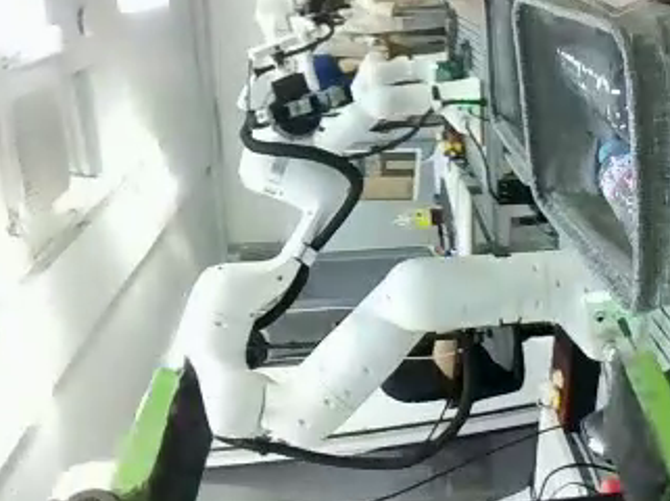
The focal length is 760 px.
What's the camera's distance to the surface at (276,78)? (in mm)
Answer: 1152 mm.
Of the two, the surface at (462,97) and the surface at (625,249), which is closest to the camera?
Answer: The surface at (625,249).
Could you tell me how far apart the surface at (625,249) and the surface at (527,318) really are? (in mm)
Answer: 485 mm.
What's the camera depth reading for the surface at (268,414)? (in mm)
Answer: 1128 mm.
